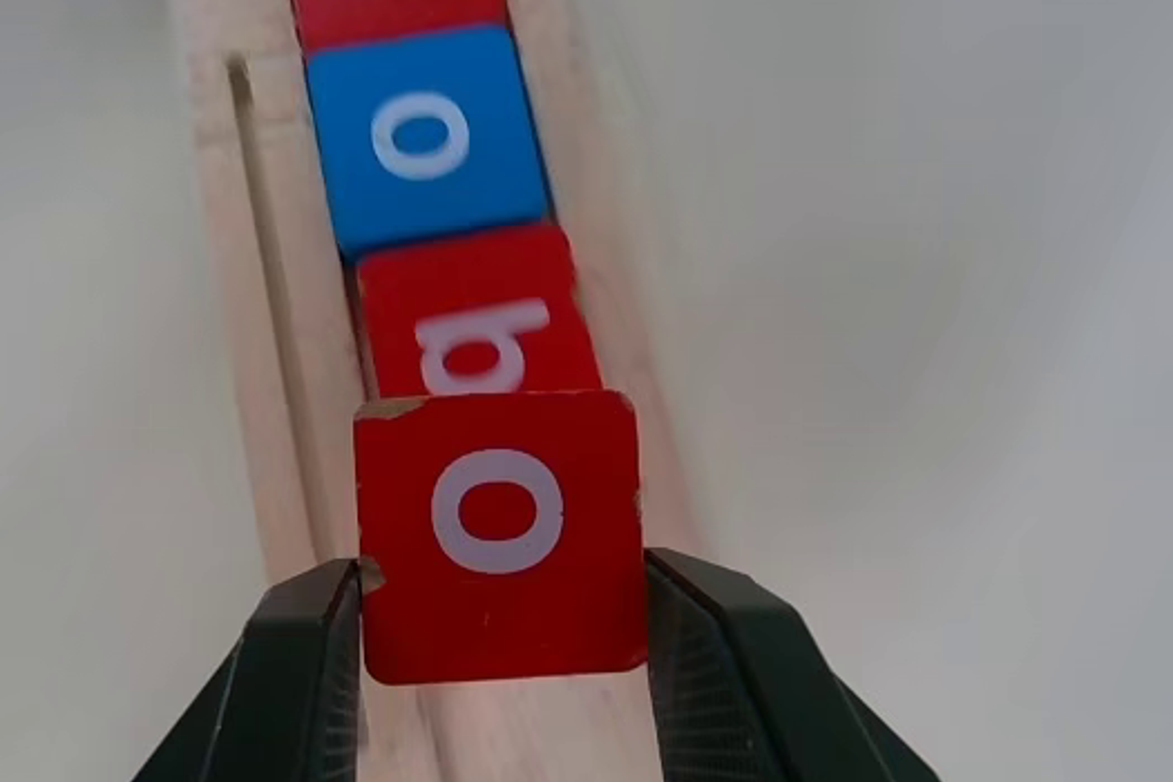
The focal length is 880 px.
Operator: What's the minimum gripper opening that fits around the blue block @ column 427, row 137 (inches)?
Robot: 1.3 inches
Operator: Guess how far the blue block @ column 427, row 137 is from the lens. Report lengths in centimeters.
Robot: 13.8 centimeters
